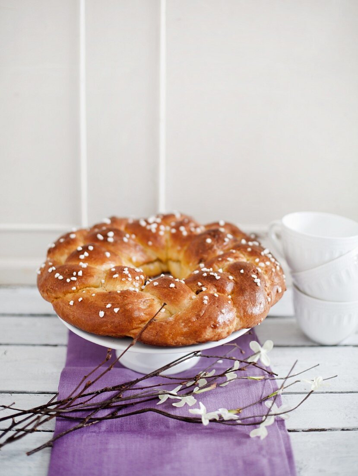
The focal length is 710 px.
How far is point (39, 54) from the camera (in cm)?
101.3
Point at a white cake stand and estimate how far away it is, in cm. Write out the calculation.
Location: (151, 353)
Endpoints: (60, 319), (246, 332)
Size in the image = sqrt((246 - 60)**2 + (332 - 319)**2) = 186 px
Actual size ~ 22.1 cm
Distance = focal length * actual size / size in the image = 710 * 22.1 / 186 = 84.4 cm
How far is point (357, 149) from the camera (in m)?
1.061
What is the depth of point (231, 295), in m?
0.830
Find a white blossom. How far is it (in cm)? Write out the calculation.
Location: (204, 414)
Endpoints: (190, 408), (218, 419)
Size in the image = sqrt((218 - 190)**2 + (419 - 408)**2) = 30 px
Actual size ~ 3.1 cm
Distance = focal length * actual size / size in the image = 710 * 3.1 / 30 = 73.4 cm
